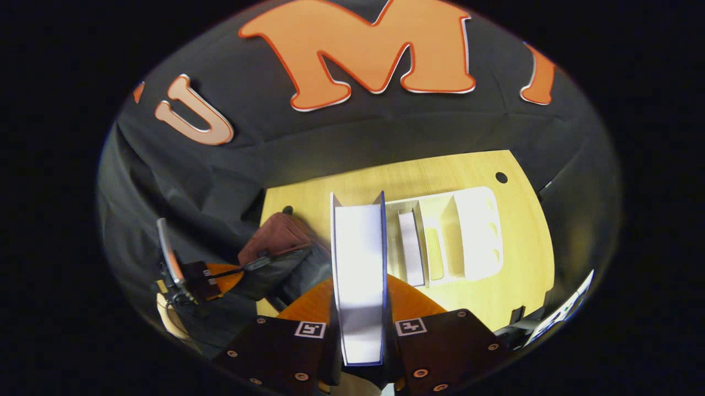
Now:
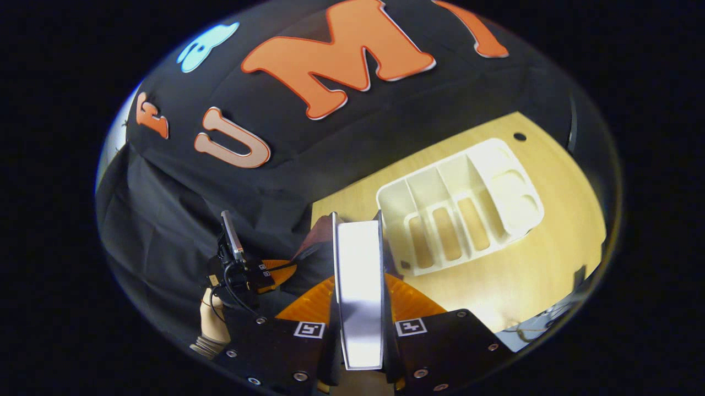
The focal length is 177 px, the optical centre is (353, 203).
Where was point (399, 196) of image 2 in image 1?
hidden
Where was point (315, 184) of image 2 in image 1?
[274, 172]
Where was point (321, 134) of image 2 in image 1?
[297, 127]
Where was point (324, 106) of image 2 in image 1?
[316, 97]
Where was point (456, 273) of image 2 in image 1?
hidden
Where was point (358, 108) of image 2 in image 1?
[356, 110]
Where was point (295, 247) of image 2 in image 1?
[244, 237]
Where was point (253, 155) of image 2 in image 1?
[212, 133]
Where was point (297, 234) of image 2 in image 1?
[246, 222]
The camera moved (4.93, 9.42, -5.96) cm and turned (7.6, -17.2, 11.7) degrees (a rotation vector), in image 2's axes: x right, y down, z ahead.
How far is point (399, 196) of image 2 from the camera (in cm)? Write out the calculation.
In image 1: hidden, so can't triangulate
Estimated depth: about 46.4 cm
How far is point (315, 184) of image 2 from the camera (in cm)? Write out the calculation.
In image 1: (274, 172)
Lens distortion: small
With the camera's turn undone = (274, 172) rotated by (-7.6, 17.2, -11.7) degrees = (330, 207)
Shift in y = 207 - 184 = 23 px
Pixels from centre = 207 - 203 = 4 px
Depth = (focal length * move down - pixels from centre * move ahead) / shift = (177 * 9.42 - 4 * (-5.96)) / 23 = (1667.34 - (-23.84)) / 23 = 1691.18 / 23 = 73.5 cm
